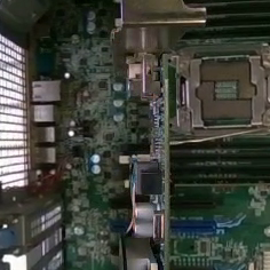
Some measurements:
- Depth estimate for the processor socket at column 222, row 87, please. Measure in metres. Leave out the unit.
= 0.387
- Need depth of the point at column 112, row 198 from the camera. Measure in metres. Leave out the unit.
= 0.394
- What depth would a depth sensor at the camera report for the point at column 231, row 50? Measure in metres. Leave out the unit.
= 0.386
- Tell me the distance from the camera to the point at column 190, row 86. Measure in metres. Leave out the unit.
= 0.386
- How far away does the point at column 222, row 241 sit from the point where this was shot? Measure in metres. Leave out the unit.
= 0.387
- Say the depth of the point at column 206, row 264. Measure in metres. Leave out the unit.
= 0.388
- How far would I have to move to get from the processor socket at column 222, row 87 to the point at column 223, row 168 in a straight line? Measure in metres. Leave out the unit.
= 0.068
